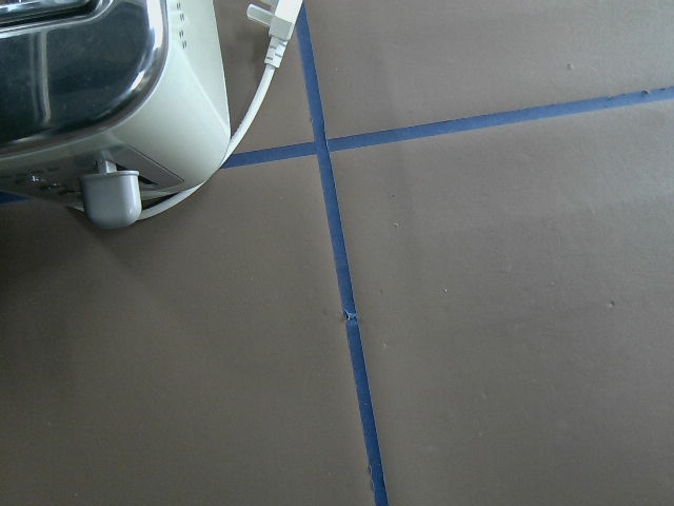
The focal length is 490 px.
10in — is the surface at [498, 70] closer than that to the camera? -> no
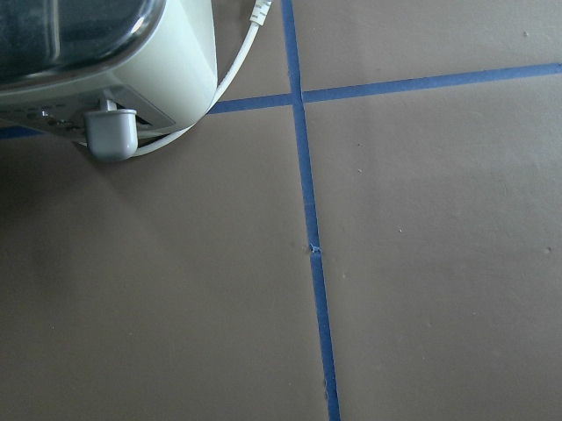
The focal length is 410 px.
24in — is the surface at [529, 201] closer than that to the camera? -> yes
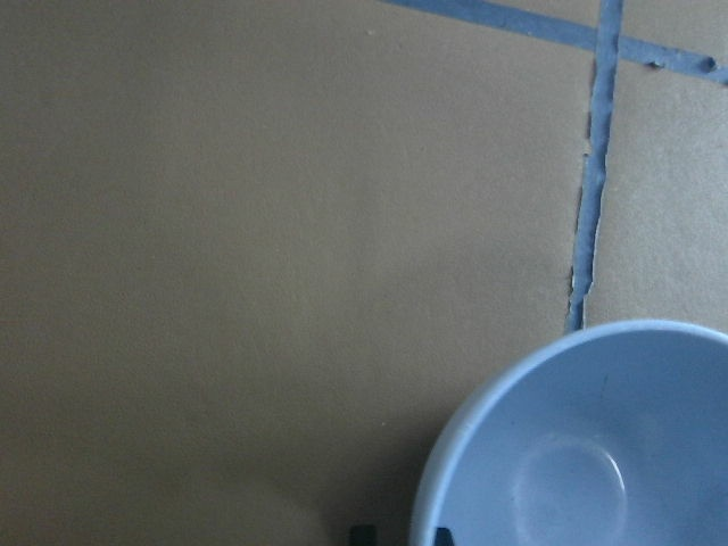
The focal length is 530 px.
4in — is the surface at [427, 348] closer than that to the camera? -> no
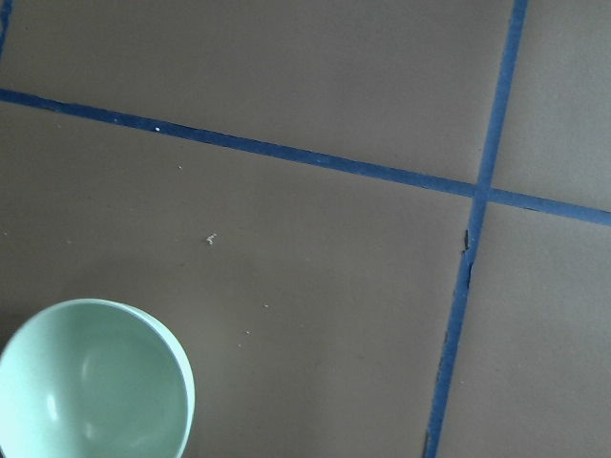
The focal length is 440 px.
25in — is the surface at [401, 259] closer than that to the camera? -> yes
